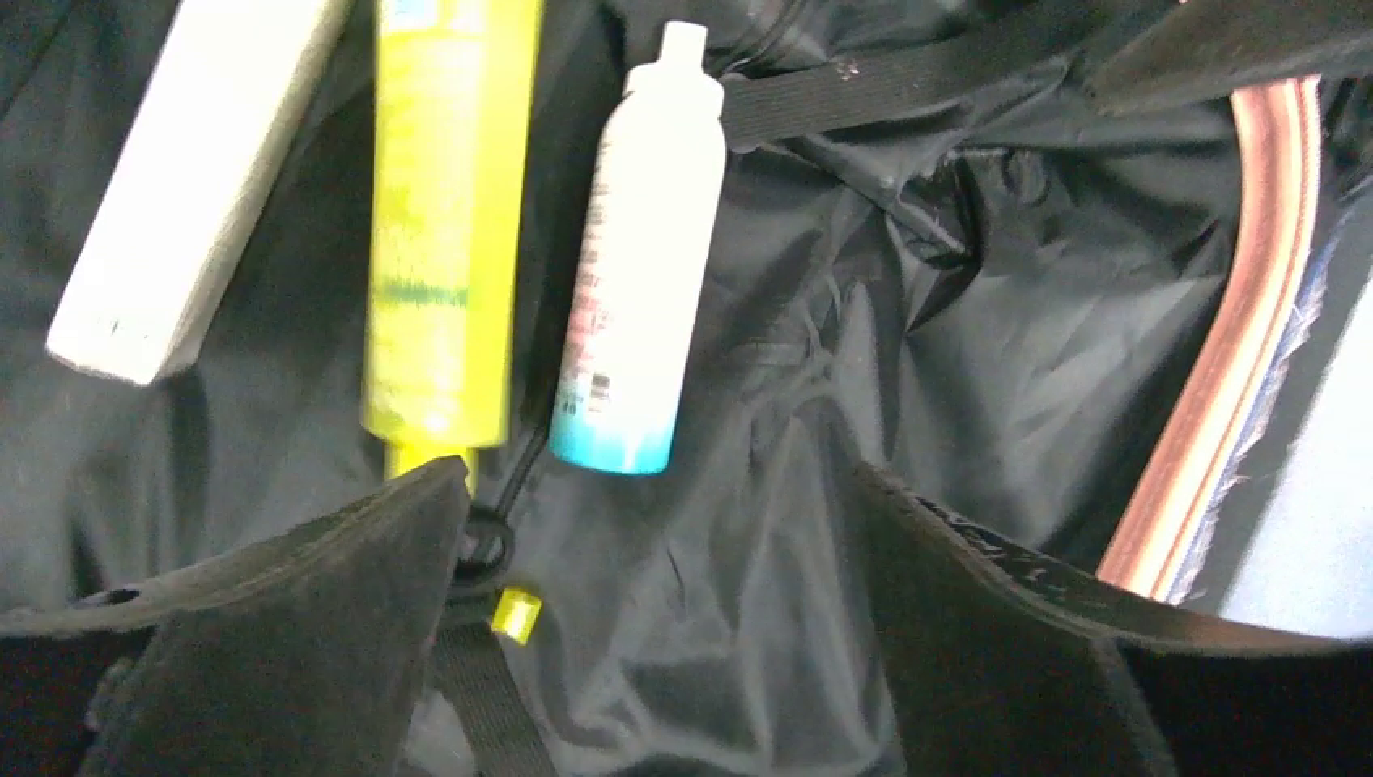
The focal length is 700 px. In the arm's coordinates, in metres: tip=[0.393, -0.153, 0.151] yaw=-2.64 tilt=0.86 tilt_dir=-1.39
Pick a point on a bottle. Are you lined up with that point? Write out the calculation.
Bottle: at (659, 157)
Where the gripper would land if lowered straight down: (568, 419)
Offset right in the image ≈ 0.030 m
Offset up in the image ≈ 0.090 m
Image right, in the arm's axes = (cos(yaw), sin(yaw)) = (cos(-2.64), sin(-2.64)) = (-0.877, -0.481)
Image up, in the arm's axes = (-sin(yaw), cos(yaw)) = (0.481, -0.877)
Move = offset right × image right + offset up × image up = 0.030 × (-0.877, -0.481) + 0.090 × (0.481, -0.877) = (0.017, -0.093) m
New position = tip + move = (0.393, -0.153) + (0.017, -0.093) = (0.410, -0.246) m
Length of the move = √(0.017² + (-0.093)²) = 0.095 m
Lined up (within 0.02 m)? 0.095 ≥ 0.02, so no
